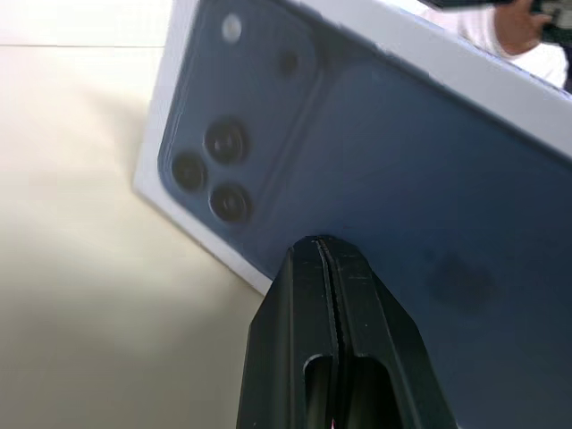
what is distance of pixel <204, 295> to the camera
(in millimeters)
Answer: 112
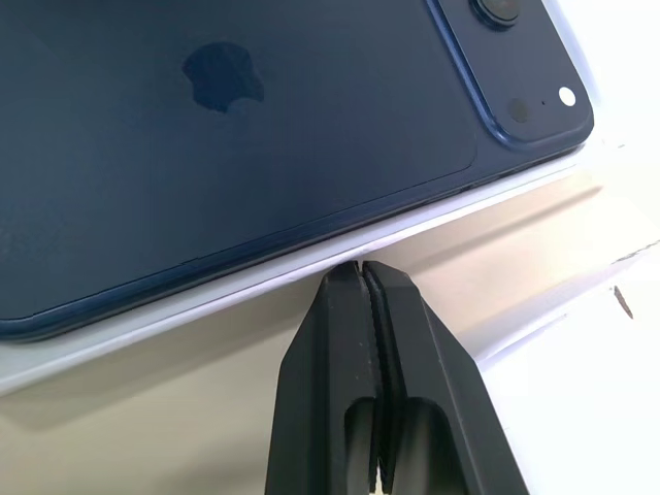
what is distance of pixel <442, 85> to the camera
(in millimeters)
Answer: 108
